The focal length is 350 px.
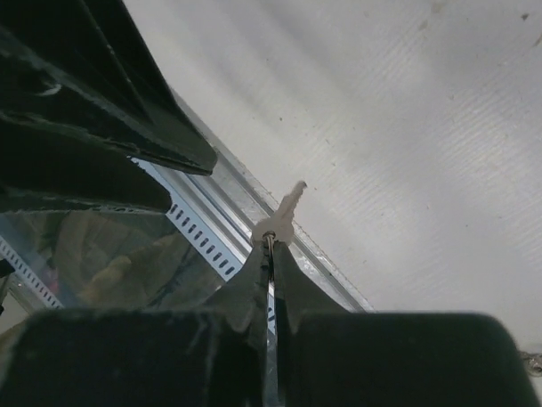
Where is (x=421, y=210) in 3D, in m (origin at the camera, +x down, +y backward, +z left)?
(0.006, -0.289, -0.127)

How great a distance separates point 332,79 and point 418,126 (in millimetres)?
78

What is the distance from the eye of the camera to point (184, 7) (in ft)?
1.028

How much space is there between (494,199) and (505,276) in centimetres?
6.9

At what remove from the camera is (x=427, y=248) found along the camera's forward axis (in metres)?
0.297

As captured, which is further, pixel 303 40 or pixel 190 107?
pixel 190 107

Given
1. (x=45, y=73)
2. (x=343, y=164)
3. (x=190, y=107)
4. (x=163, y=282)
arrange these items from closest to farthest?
(x=45, y=73), (x=343, y=164), (x=190, y=107), (x=163, y=282)

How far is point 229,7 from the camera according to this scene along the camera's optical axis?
297mm

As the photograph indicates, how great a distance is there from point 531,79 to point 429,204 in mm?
110

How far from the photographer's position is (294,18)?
0.912 feet

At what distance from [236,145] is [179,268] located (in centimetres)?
19.1

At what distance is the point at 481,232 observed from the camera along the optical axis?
0.902 ft

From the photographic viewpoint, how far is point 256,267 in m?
0.107

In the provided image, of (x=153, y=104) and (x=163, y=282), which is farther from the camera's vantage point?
(x=163, y=282)

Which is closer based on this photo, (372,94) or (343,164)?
(372,94)

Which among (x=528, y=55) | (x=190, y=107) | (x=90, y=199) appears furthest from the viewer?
(x=190, y=107)

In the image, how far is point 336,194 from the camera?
1.035ft

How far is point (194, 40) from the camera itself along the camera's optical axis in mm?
321

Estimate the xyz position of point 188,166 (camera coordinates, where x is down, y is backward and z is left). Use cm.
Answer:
(-1.6, -14.5, 3.4)

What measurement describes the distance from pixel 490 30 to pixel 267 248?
0.223m

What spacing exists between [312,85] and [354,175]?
0.280 ft

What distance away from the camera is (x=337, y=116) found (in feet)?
0.953

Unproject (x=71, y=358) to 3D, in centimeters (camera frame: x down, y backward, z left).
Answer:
(1.4, -3.1, 1.8)
